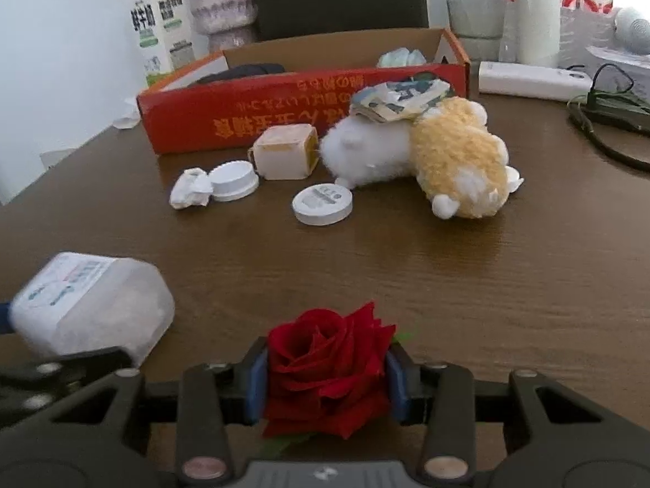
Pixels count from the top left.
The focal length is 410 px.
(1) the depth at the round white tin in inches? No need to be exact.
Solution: It's about 11 inches away.
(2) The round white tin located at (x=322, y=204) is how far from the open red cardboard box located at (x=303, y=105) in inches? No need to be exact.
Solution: It comes to 5 inches.
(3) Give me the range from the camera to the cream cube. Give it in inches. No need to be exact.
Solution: The camera is 12 inches from the cream cube.
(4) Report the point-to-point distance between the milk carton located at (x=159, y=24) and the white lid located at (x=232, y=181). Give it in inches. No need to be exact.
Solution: Approximately 17 inches.
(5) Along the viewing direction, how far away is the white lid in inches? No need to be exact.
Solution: I'd estimate 12 inches.
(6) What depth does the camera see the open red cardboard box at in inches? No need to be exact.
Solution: Somewhere near 14 inches.
